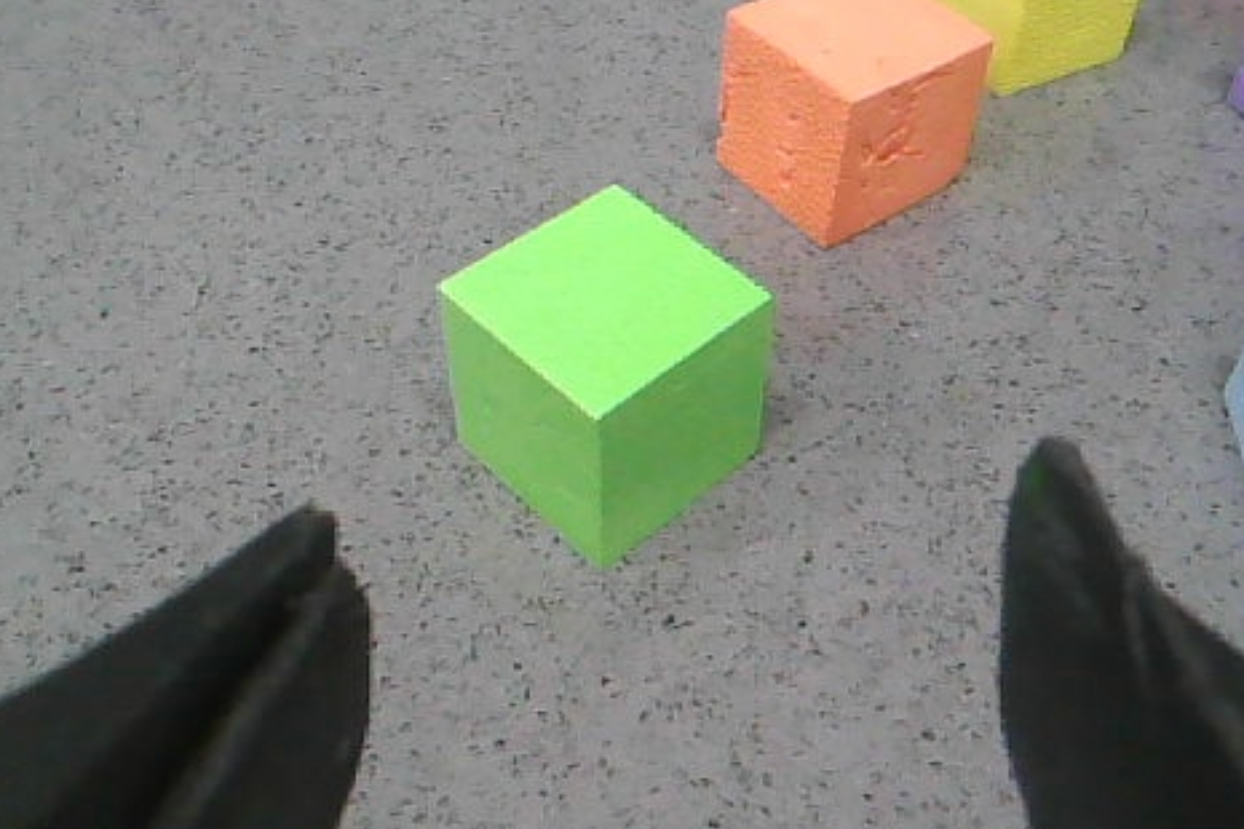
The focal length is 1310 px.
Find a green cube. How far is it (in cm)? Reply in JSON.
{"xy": [608, 343], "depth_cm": 31.3}
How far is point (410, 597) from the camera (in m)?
0.333
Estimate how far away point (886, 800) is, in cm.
30.1
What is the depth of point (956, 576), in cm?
34.4
